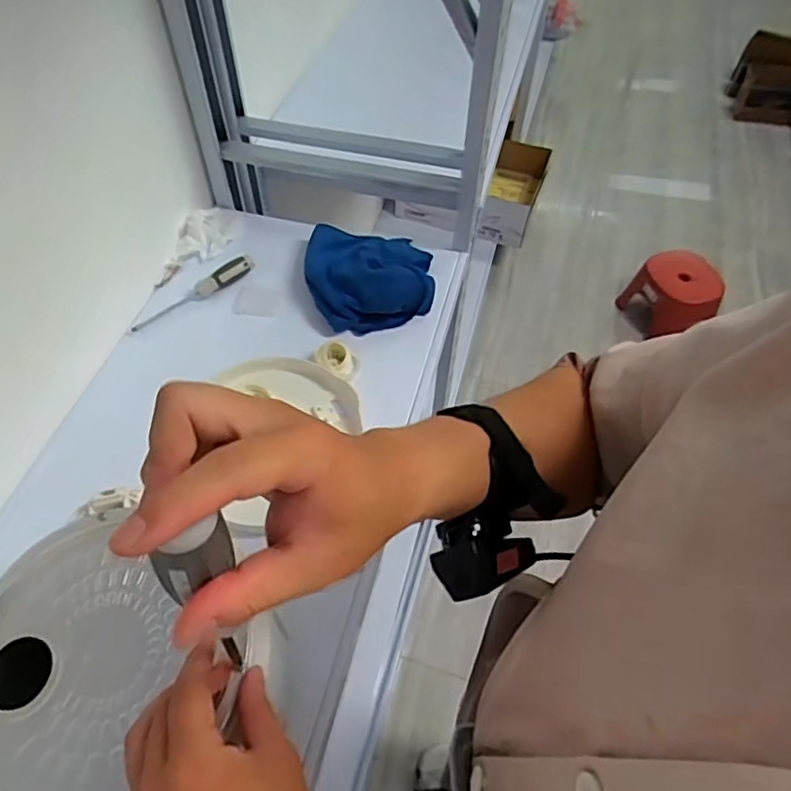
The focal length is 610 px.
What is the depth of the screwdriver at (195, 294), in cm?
84.1
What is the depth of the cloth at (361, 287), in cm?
82.7
